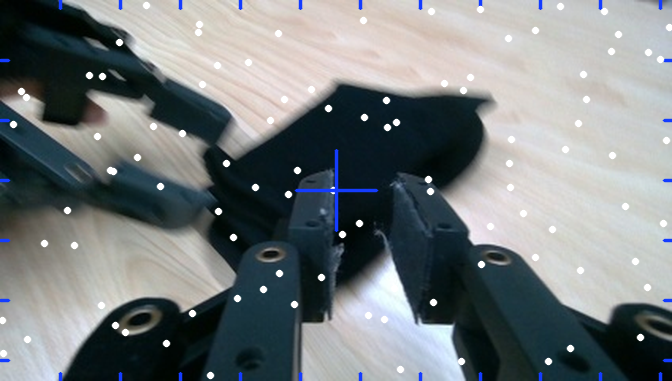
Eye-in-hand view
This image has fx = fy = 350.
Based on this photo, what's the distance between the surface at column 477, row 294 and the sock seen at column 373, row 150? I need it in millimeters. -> 126
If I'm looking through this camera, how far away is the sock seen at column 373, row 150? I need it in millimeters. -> 181
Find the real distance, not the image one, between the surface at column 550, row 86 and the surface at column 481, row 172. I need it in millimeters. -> 107
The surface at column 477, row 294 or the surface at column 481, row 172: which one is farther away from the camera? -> surface at column 481, row 172
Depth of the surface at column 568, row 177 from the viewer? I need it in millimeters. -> 194
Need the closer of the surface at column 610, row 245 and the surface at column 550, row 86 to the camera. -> surface at column 610, row 245
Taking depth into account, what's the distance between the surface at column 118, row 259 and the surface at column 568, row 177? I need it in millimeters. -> 246
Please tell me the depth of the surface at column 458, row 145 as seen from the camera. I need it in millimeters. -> 194
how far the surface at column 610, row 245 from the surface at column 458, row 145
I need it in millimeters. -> 87
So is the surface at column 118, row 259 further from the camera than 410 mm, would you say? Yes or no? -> no
